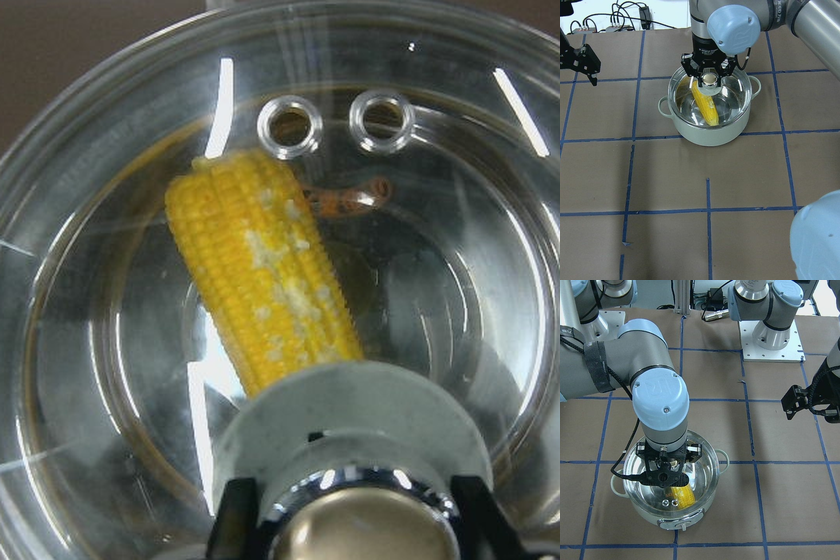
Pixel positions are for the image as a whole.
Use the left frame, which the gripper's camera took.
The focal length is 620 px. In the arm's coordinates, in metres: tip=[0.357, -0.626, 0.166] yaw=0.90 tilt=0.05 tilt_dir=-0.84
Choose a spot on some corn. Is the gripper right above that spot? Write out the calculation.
Corn: pixel (265, 273)
Where the gripper would land: (352, 511)
Error right in the image ≈ -0.026 m
Error up in the image ≈ 0.052 m
Image right, in the arm's axes = (cos(yaw), sin(yaw)) = (cos(0.90), sin(0.90)) = (0.622, 0.783)
Image up, in the arm's axes = (-sin(yaw), cos(yaw)) = (-0.783, 0.622)
Move = error right · image right + error up · image up = -0.026 · (0.622, 0.783) + 0.052 · (-0.783, 0.622) = (-0.057, 0.012) m
Target = tip + move = (0.357, -0.626) + (-0.057, 0.012) = (0.300, -0.614) m
Distance to move = √((-0.057)² + 0.012²) = 0.058 m
Lined up (within 0.02 m)? 0.058 ≥ 0.02, so no
